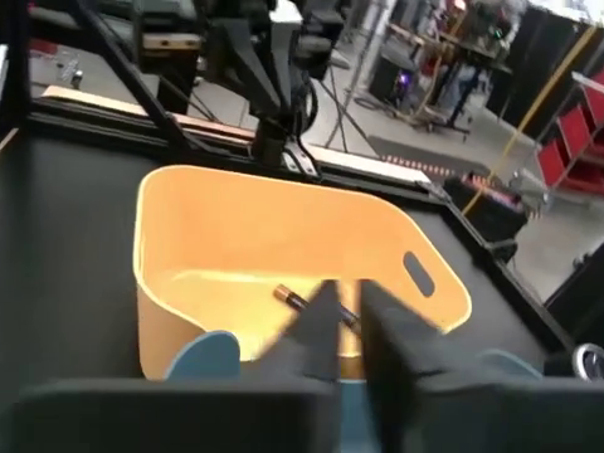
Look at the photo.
| the point at 230,240 depth (from camera) (centimeters) | 43.3 |
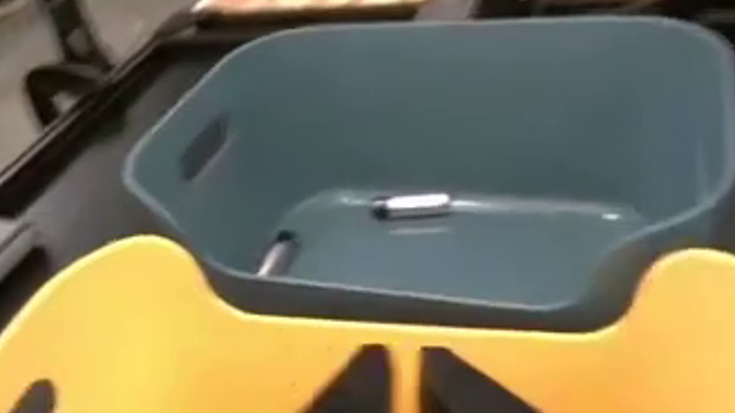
| the point at 16,146 depth (from camera) (centimeters) | 234.5 |
